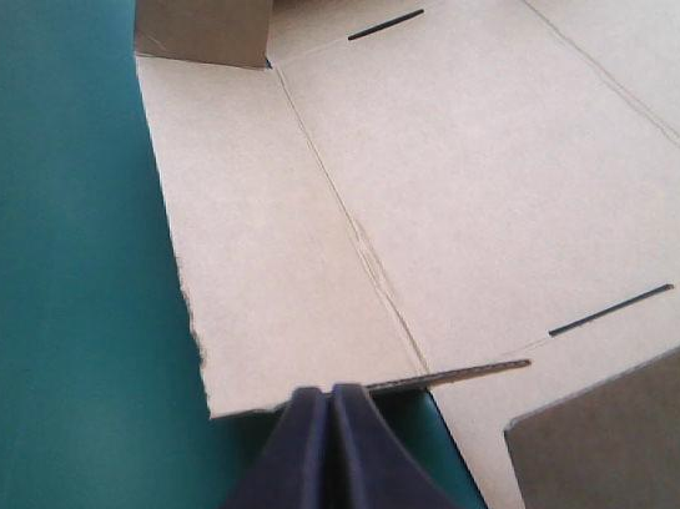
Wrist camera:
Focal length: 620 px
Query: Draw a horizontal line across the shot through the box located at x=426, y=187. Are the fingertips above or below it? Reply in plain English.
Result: In the shot, the fingertips are below the box located at x=426, y=187.
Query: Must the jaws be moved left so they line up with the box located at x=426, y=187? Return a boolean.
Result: False
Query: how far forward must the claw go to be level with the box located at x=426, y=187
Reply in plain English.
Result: In the pointing direction, the distance still to close between the jaws and the box located at x=426, y=187 is 24.1 cm.
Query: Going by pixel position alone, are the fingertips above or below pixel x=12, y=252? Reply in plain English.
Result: The fingertips appear below pixel x=12, y=252 in the camera image.
